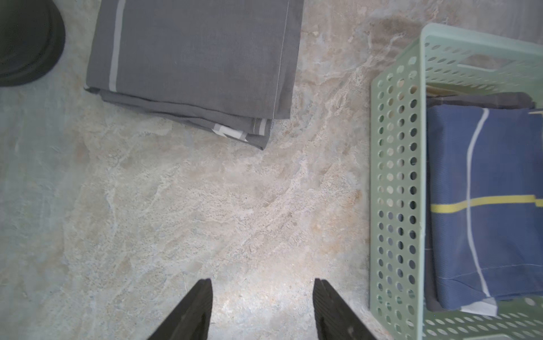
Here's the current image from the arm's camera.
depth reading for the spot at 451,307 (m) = 0.213
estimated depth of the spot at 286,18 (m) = 0.223
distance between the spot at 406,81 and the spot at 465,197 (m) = 0.140
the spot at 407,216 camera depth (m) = 0.208
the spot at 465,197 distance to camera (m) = 0.215
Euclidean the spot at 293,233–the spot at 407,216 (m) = 0.127
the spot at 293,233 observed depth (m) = 0.243
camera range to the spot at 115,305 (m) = 0.203
